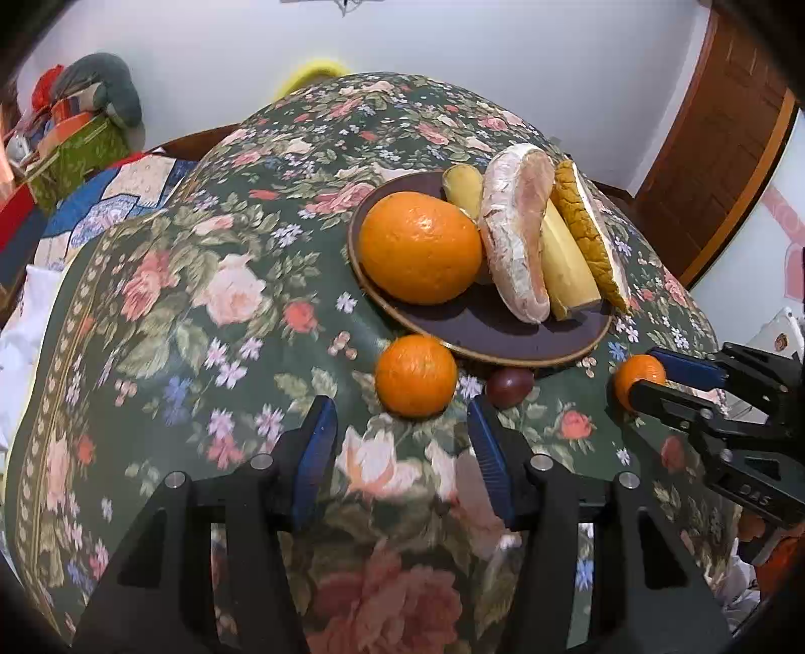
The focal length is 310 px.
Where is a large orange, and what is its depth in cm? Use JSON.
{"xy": [420, 248], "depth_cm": 13.8}
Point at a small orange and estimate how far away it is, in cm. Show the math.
Pixel: (415, 373)
Opposite edges: (375, 369), (456, 383)
Apparent size = √((456 − 375)² + (383 − 369)²) = 82 px
True size ≈ 3.5 cm
Depth = focal length × true size ÷ apparent size = 310 × 3.5 ÷ 82 = 13.2 cm
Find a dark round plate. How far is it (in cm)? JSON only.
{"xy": [476, 325], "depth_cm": 17.5}
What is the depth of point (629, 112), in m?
1.166
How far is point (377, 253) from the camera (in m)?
0.143
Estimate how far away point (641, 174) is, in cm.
153.4
